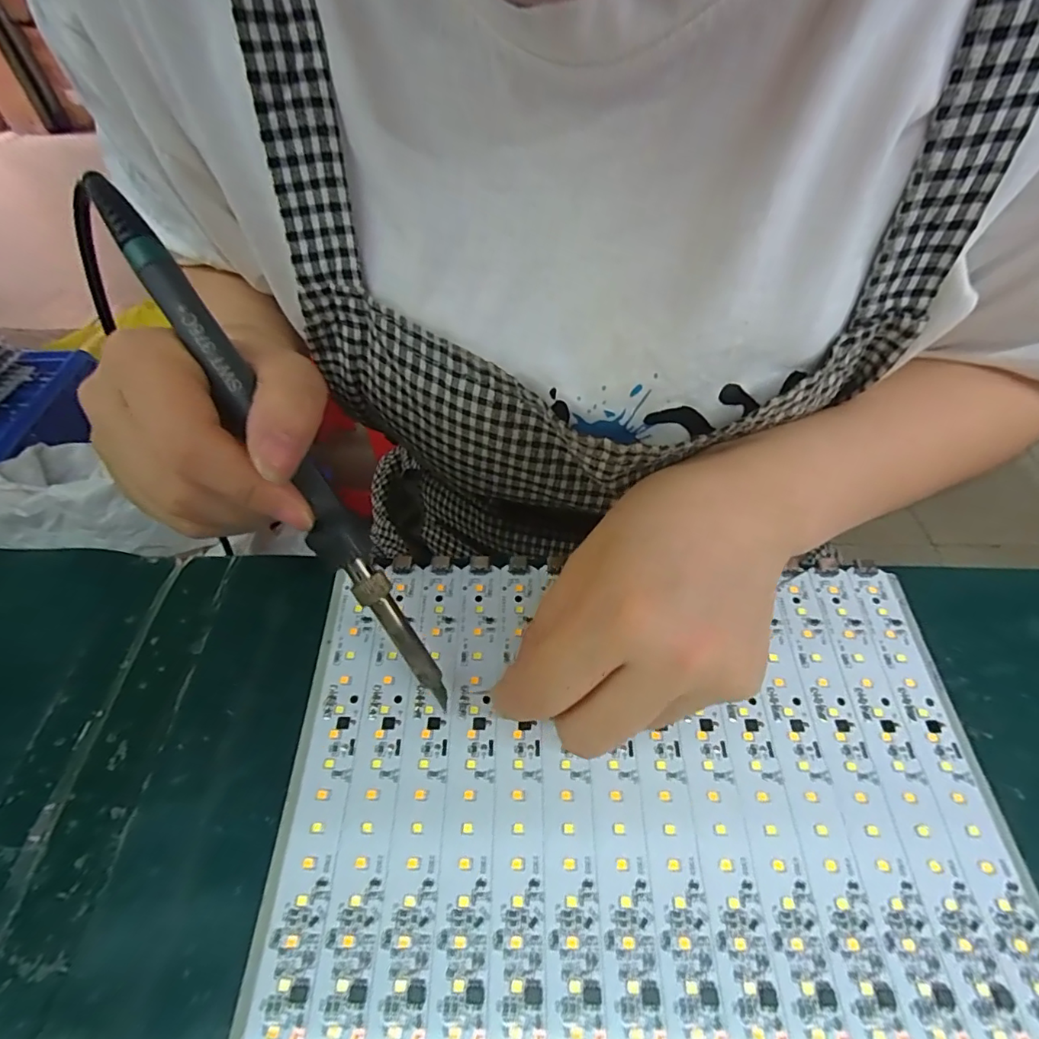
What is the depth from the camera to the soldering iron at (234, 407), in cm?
17.3
